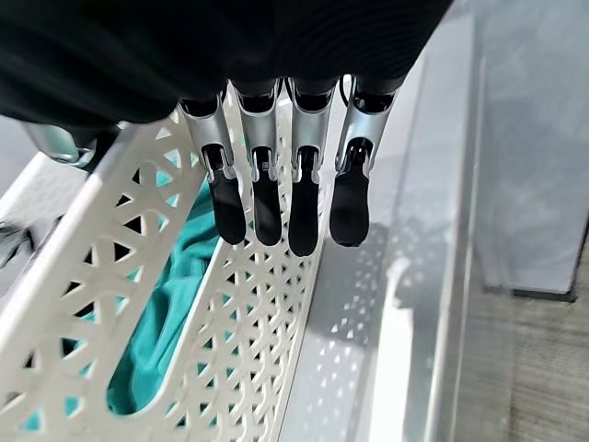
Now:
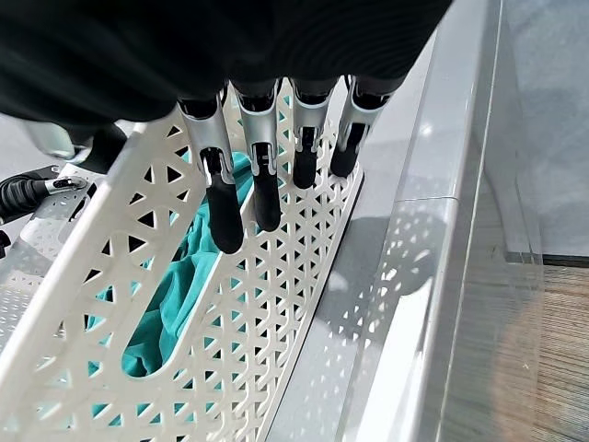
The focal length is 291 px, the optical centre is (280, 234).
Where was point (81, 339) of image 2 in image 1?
moved
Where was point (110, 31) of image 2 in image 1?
on the gripper
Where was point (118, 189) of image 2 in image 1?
moved
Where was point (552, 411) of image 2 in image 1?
out of view
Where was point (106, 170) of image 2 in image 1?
on the gripper
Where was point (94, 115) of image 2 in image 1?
on the gripper
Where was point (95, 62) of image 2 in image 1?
on the gripper
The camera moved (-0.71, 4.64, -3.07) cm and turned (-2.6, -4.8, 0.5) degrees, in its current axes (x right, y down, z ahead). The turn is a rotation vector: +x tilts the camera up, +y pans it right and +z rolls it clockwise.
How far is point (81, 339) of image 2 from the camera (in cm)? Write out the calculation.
Same point in image 1: it moved, so can't triangulate
Estimated depth ≈ 8.9 cm
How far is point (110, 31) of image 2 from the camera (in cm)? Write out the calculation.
Same point in image 1: it moves with the camera, so can't triangulate
Estimated depth ≈ 4.0 cm
